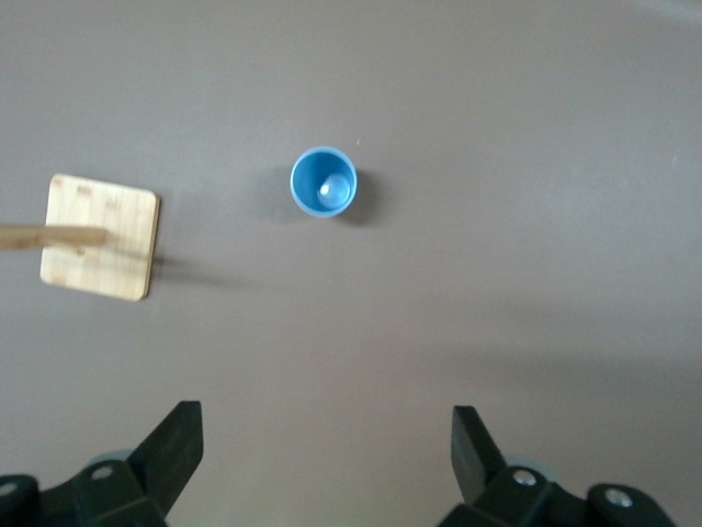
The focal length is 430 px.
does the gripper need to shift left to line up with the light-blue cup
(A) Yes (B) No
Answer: (A) Yes
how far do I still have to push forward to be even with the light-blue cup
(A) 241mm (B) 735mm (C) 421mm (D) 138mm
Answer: (C) 421mm
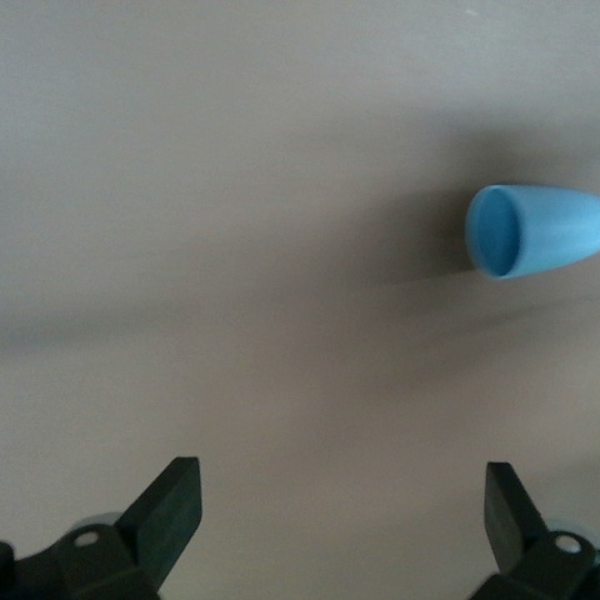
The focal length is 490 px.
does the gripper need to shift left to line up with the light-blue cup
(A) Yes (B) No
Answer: (B) No
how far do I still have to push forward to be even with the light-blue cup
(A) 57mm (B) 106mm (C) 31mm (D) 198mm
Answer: (D) 198mm
